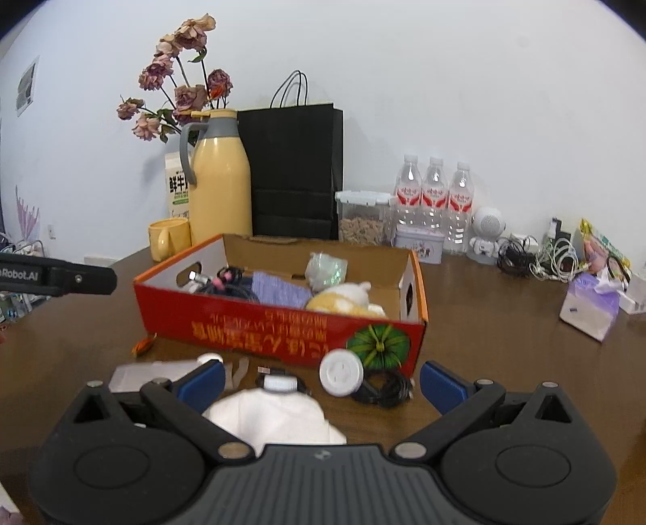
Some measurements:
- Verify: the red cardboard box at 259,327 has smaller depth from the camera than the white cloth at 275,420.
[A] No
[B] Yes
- A
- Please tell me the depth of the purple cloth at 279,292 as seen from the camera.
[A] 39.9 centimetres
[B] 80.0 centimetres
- A
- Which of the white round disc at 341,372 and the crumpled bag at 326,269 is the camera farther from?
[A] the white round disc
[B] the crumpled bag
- B
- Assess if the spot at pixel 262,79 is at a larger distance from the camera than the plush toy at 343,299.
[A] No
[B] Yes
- B
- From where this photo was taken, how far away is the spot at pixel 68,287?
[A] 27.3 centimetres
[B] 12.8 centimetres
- B
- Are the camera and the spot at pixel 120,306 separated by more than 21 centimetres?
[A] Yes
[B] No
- A
